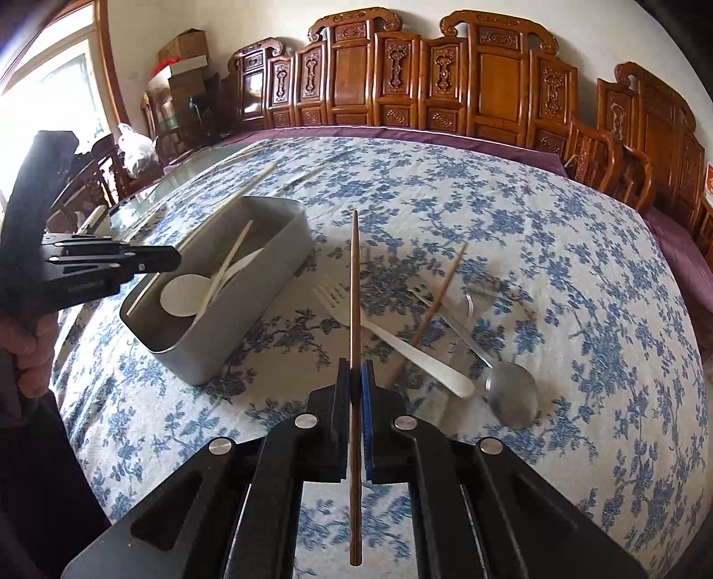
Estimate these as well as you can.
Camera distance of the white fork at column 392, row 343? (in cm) The white fork at column 392, row 343 appears at a camera distance of 20.7 centimeters.
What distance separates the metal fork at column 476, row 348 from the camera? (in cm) The camera sees the metal fork at column 476, row 348 at a depth of 19.2 centimeters.
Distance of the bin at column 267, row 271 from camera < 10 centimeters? no
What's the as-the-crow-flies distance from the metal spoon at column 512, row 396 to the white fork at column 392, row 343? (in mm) The 3D distance between the metal spoon at column 512, row 396 and the white fork at column 392, row 343 comes to 99 millimeters.
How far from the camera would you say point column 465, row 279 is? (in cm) Along the camera's viewing axis, point column 465, row 279 is 24.9 centimeters out.
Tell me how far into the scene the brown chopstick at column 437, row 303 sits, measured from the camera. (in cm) The depth of the brown chopstick at column 437, row 303 is 23.1 centimeters.
